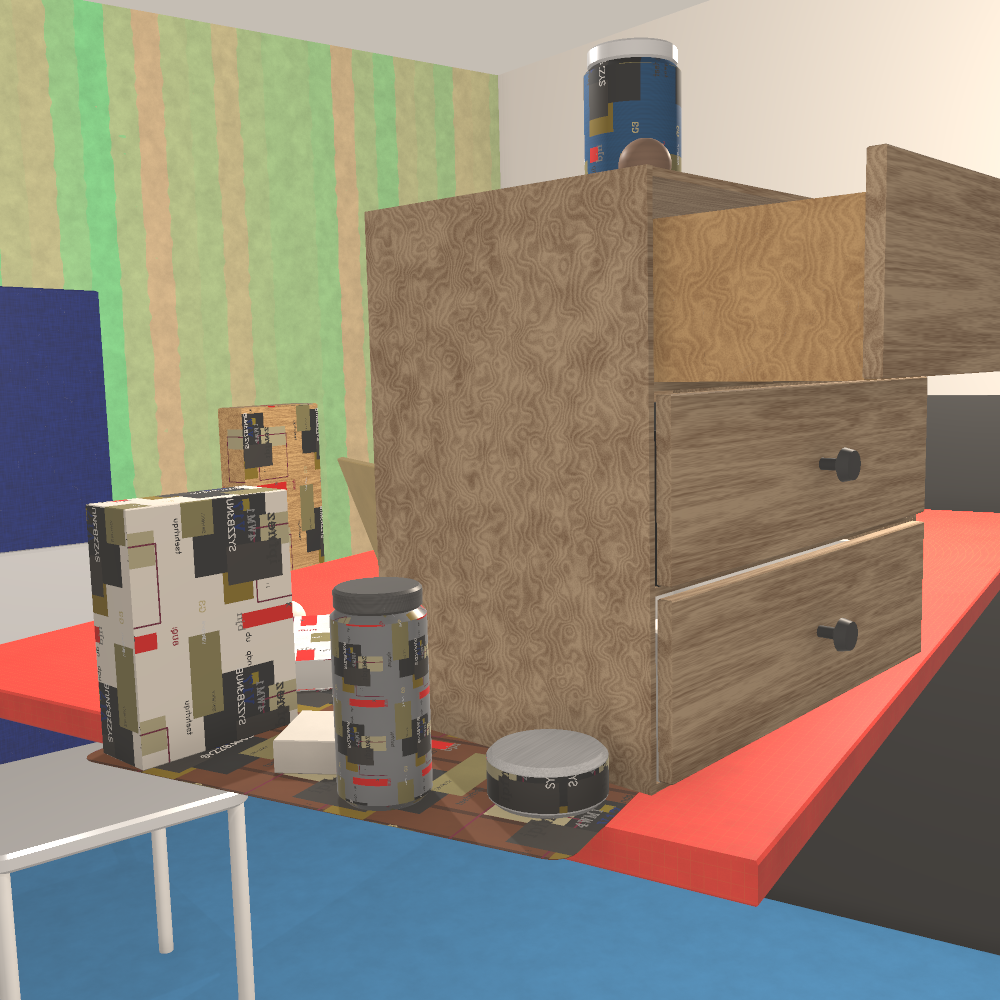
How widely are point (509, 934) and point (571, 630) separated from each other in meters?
1.66

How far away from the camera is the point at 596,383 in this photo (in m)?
0.75

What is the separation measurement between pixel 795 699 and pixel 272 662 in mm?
431

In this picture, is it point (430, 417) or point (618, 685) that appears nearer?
point (618, 685)

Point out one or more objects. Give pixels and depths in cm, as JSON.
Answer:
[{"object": "jar", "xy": [631, 100], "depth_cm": 87.6}, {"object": "can", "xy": [547, 773], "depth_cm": 71.7}]

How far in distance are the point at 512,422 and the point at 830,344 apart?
0.818ft

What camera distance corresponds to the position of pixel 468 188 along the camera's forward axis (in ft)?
16.59

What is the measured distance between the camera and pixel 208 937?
2.26 metres

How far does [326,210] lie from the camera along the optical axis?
181.56 inches

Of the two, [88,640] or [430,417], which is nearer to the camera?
[430,417]

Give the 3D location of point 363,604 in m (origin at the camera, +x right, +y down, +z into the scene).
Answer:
(-0.090, 0.069, 0.722)

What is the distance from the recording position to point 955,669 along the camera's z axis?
210.3 cm

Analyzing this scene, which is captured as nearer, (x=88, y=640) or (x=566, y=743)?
(x=566, y=743)

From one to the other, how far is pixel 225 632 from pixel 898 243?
0.57 m

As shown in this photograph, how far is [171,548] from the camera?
83.3 centimetres

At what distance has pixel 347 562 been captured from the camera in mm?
1686

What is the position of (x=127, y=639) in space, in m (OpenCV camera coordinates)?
(-0.281, 0.105, 0.822)

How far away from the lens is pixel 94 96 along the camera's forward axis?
13.081 ft
